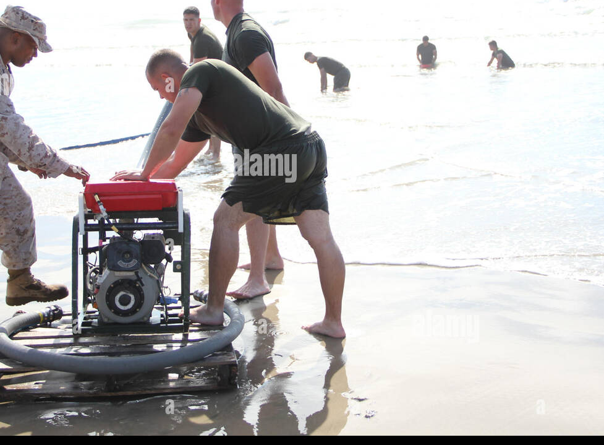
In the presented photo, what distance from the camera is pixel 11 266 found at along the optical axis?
164 inches

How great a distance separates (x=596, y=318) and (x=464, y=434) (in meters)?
1.65

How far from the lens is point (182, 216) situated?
3.28 m

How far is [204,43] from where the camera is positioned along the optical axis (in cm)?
600

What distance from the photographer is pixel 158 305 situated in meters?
3.86

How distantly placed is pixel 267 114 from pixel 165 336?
48.8 inches

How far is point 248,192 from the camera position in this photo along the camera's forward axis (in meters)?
3.65

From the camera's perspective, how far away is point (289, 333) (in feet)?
13.1

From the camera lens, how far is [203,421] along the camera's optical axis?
301cm

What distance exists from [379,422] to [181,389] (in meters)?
0.91

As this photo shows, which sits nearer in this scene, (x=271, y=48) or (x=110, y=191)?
(x=110, y=191)

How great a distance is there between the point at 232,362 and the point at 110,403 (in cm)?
58

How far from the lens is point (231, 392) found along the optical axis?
3.27 meters

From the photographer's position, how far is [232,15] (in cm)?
461

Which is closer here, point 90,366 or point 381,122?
point 90,366

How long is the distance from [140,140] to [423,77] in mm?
10544

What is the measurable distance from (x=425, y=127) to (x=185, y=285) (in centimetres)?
797

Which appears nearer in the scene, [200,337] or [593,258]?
[200,337]

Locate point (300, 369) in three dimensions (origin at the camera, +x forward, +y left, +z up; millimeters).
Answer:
(3549, 11, -741)

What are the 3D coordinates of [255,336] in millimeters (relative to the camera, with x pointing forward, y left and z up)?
(3972, 266, -651)

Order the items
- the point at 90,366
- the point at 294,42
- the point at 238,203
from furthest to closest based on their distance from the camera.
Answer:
the point at 294,42, the point at 238,203, the point at 90,366

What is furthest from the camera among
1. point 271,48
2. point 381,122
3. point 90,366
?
point 381,122
